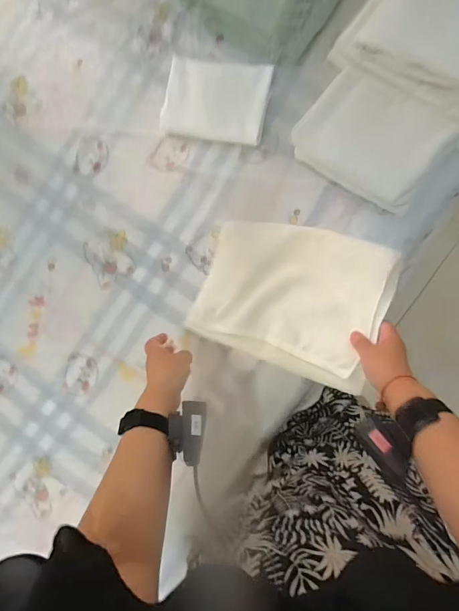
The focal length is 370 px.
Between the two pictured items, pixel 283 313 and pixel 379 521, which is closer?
pixel 379 521

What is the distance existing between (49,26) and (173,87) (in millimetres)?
343

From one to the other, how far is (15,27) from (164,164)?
47.1 cm

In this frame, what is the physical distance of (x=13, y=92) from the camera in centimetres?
83.3

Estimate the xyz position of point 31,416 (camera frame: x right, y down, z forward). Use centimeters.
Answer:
(-42.6, 23.9, 80.4)

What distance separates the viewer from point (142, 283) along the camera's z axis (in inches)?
30.61

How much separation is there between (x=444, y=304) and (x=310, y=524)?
927 mm

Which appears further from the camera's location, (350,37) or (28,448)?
(28,448)

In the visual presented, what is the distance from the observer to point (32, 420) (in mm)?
803

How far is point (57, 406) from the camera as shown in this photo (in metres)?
0.793

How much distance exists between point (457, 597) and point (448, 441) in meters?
0.160

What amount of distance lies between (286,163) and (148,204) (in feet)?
0.960

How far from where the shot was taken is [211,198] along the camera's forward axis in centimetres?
76.2

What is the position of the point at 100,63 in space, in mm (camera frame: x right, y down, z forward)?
(-277, -521, 804)

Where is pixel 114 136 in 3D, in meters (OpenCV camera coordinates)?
(-0.247, -0.364, 0.802)

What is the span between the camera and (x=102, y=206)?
79.9 centimetres

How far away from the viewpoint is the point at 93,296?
2.605ft

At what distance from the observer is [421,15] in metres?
0.630

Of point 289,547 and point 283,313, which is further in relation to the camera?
point 283,313

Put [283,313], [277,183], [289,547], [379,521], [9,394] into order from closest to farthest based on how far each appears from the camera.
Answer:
[289,547]
[379,521]
[283,313]
[277,183]
[9,394]

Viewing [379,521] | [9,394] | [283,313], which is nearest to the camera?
[379,521]

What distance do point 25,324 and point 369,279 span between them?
69.7 cm

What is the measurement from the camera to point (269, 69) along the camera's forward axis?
716mm
